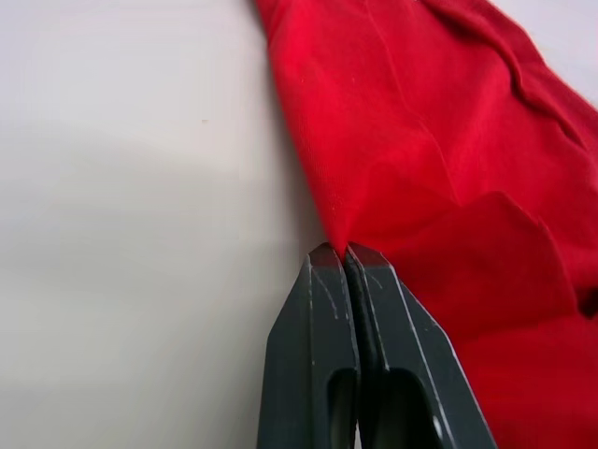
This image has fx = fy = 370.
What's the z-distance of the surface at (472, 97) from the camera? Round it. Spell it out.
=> Seventeen centimetres
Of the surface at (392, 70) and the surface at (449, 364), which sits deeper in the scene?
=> The surface at (392, 70)
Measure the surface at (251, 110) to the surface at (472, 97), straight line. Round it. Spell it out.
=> Ten centimetres
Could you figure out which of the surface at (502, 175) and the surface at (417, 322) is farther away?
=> The surface at (502, 175)
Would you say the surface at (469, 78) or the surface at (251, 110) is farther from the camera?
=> The surface at (469, 78)
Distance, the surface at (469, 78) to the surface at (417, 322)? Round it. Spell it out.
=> Sixteen centimetres
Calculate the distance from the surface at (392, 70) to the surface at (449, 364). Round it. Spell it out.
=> Thirteen centimetres
